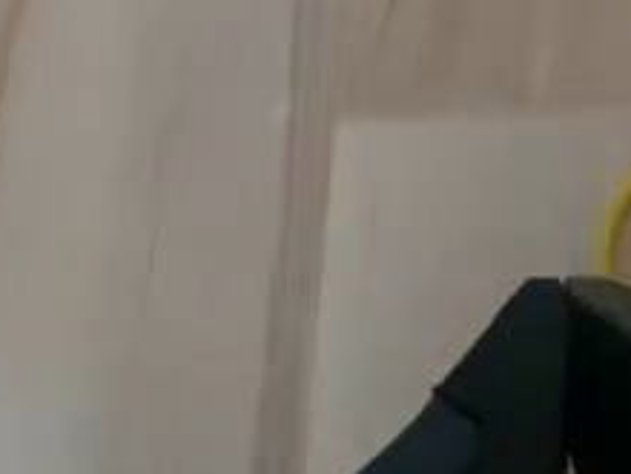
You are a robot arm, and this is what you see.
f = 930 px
Find the distance between the surface at (552, 320) and the camera. (Unit: cm)

8.6 centimeters

In the actual world, the surface at (552, 320) is how far from the surface at (589, 245), in cm?

3.1 centimeters

The surface at (580, 308): less than 12 centimeters from camera? (Y/N)

Y

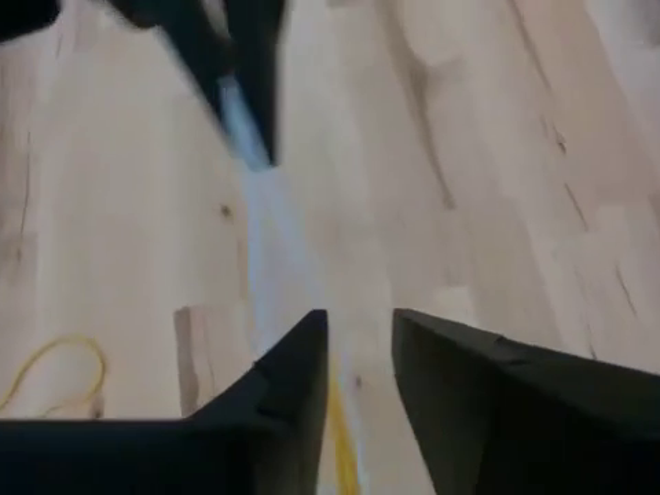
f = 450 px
Find the distance between the surface at (524, 330) and the camera. (Unit: cm)

25.1 centimeters

In the actual world, the surface at (84, 228) is how far from the surface at (374, 46), in cm?

23.5 centimeters

The surface at (374, 46): less than 24 centimeters from camera? (Y/N)

N

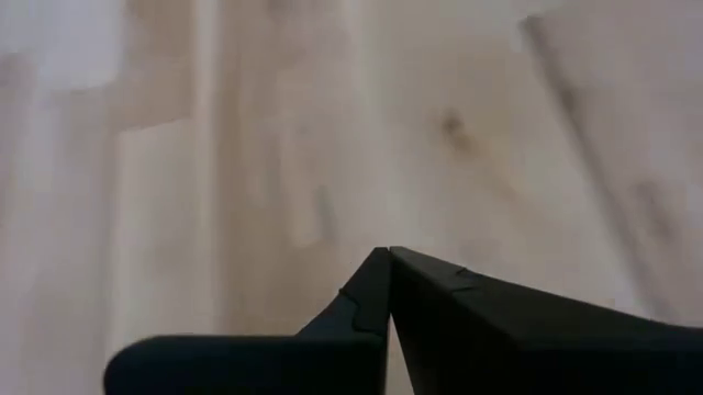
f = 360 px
Find the distance between the surface at (591, 135) and the camera. (Unit: cm)

16.4 centimeters

In the actual world, the surface at (591, 135) is how far from the surface at (133, 148), in cm?

22.3 centimeters

The surface at (133, 148): less than 30 centimeters from camera? (Y/N)

Y

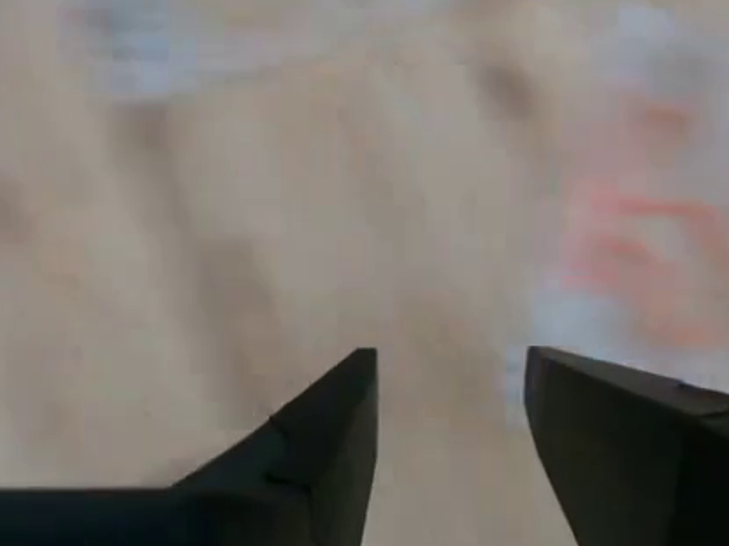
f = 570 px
Find the distance between the surface at (6, 130) and the camera. (Unit: cm)

21.2 centimeters

In the actual world, the surface at (6, 130) is how far from the surface at (167, 21), in cm?

7.0 centimeters

The surface at (626, 53): less than 10 centimeters from camera? (Y/N)

N

